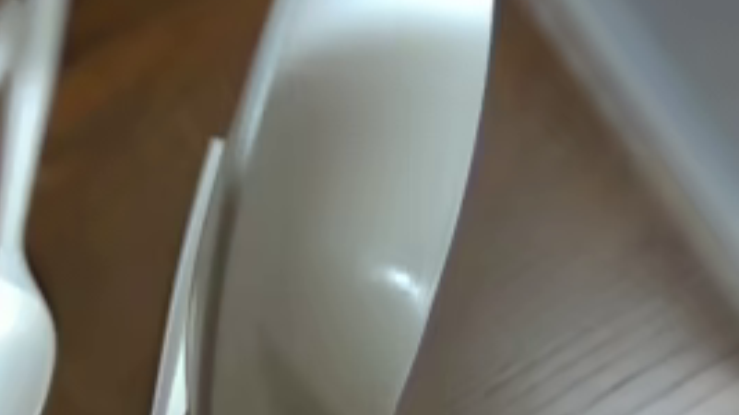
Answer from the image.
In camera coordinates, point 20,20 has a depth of 0.24 m.
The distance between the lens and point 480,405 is 0.25 m.
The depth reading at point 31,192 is 0.24 m.
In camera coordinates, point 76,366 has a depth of 0.25 m.
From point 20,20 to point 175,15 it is 0.04 m.
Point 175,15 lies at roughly 0.24 m from the camera.
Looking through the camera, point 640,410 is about 0.25 m away.
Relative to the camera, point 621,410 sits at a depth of 0.25 m.
